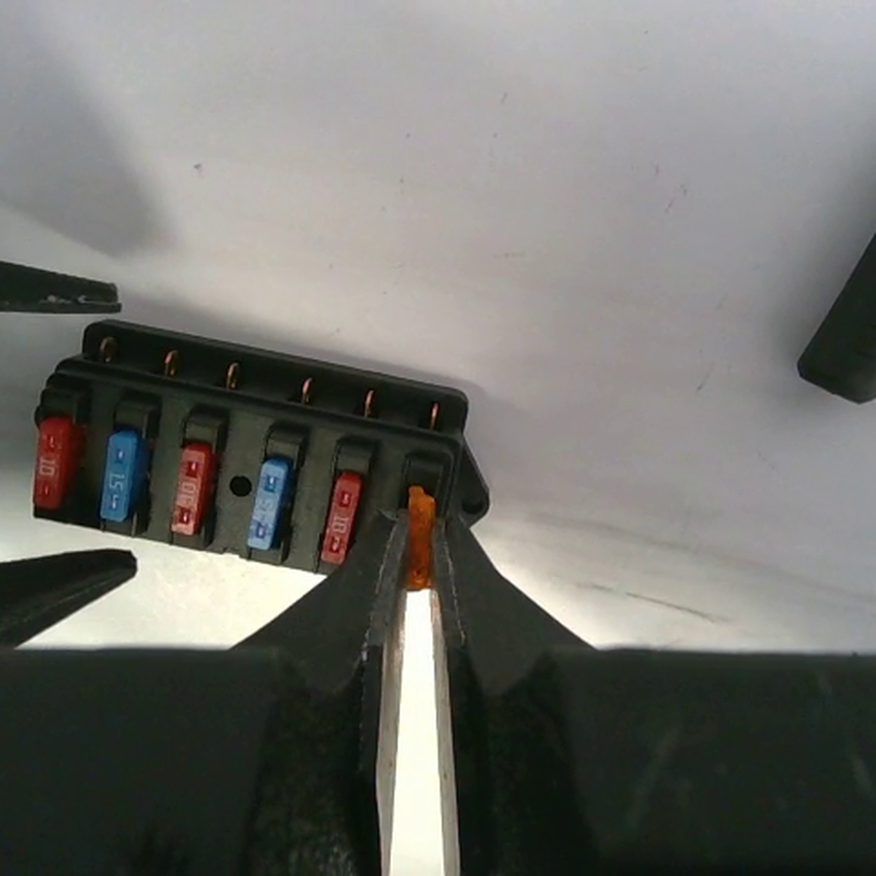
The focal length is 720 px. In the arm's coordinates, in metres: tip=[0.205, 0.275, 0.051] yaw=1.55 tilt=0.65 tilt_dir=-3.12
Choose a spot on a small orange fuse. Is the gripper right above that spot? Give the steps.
Small orange fuse: at (420, 506)
Spot straight below the gripper: (413, 489)
Offset right in the image ≈ 0.003 m
Offset up in the image ≈ 0.004 m
Image right, in the arm's axes = (cos(yaw), sin(yaw)) = (cos(1.55), sin(1.55)) = (0.021, 1.000)
Image up, in the arm's axes = (-sin(yaw), cos(yaw)) = (-1.000, 0.021)
Move = offset right * image right + offset up * image up = 0.003 * (0.021, 1.000) + 0.004 * (-1.000, 0.021) = (-0.004, 0.003) m
Target = tip + move = (0.205, 0.275) + (-0.004, 0.003) = (0.201, 0.278) m
Distance to move = sqrt((-0.004)^2 + 0.003^2) = 0.005 m
Lined up (within 0.02 m)? 0.005 < 0.02, so yes
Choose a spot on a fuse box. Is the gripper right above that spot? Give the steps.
Fuse box: at (181, 438)
Spot straight below the gripper: (413, 489)
Offset right in the image ≈ -0.049 m
Offset up in the image ≈ 0.017 m
Image right, in the arm's axes = (cos(yaw), sin(yaw)) = (cos(1.55), sin(1.55)) = (0.021, 1.000)
Image up, in the arm's axes = (-sin(yaw), cos(yaw)) = (-1.000, 0.021)
Move = offset right * image right + offset up * image up = -0.049 * (0.021, 1.000) + 0.017 * (-1.000, 0.021) = (-0.018, -0.049) m
Target = tip + move = (0.205, 0.275) + (-0.018, -0.049) = (0.187, 0.226) m
Distance to move = sqrt((-0.018)^2 + (-0.049)^2) = 0.052 m
Lined up (within 0.02 m)? 0.052 >= 0.02, so no
